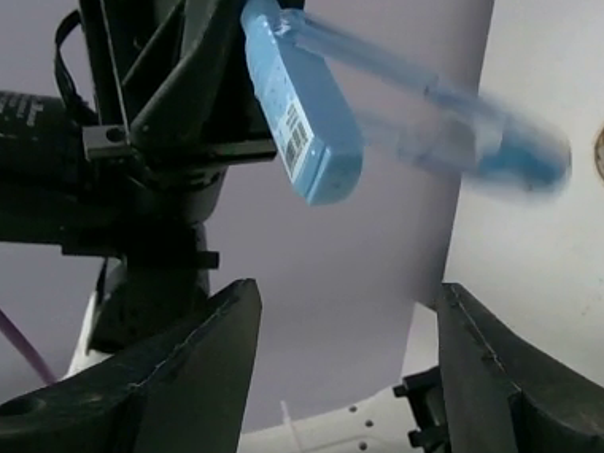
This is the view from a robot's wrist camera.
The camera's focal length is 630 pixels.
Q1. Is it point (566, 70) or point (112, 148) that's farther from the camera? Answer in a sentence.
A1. Point (566, 70) is further.

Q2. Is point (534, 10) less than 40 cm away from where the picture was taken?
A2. No.

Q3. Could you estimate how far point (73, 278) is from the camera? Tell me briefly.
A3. 70.4 cm from the camera.

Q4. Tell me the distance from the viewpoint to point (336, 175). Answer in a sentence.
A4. It's roughly 13.1 cm from the lens.

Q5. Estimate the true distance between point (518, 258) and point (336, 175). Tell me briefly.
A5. roughly 56.5 cm

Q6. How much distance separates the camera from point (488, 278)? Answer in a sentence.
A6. It's roughly 69.7 cm from the lens.

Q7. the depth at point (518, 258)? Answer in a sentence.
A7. Its depth is about 64.8 cm.

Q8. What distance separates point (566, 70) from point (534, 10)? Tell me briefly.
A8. Looks like 10.7 cm.

